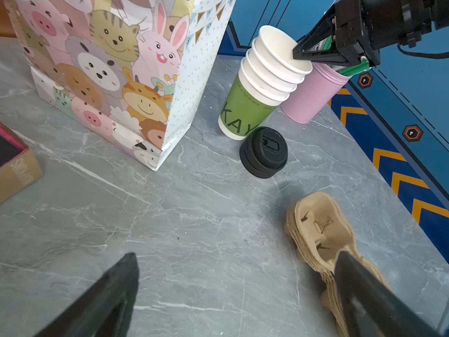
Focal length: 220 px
**Hey, if someone wanted to slide the black lid at pixel (264, 150) so it lines up with the gripper, would they push it right or left in the photo?**
Left

**Which way, left or right, should the black lid at pixel (264, 150) be dragged across the image to reach the cartoon-animal paper bag at pixel (119, 40)?**
Left

**To get to the black lid at pixel (264, 150), what vertical direction in the photo does the cartoon-animal paper bag at pixel (119, 40) need to move in?**
Down

**Suppose the cartoon-animal paper bag at pixel (119, 40) doesn't move. Would the black lid at pixel (264, 150) have to travel farther from the camera or closer to the camera to reach it?**
Closer

